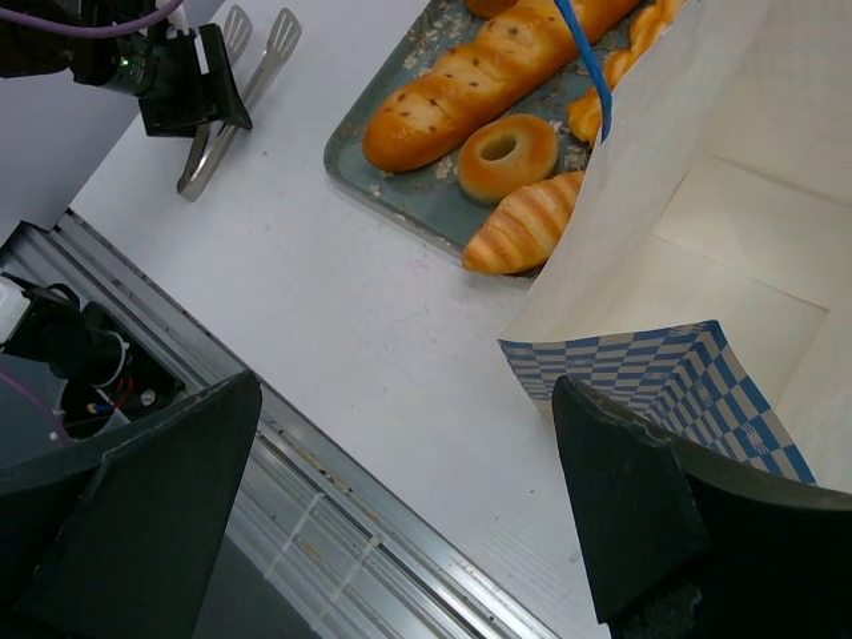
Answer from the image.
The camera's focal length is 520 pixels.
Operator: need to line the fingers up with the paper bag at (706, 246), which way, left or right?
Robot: right
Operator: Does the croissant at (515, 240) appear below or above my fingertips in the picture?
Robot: above
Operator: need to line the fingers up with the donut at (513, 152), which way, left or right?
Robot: right
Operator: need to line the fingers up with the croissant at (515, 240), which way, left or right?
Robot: right
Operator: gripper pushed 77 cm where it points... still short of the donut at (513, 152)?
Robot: no
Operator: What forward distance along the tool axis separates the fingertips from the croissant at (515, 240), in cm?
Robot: 25.8 cm
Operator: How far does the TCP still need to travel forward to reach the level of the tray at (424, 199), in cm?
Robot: 36.5 cm
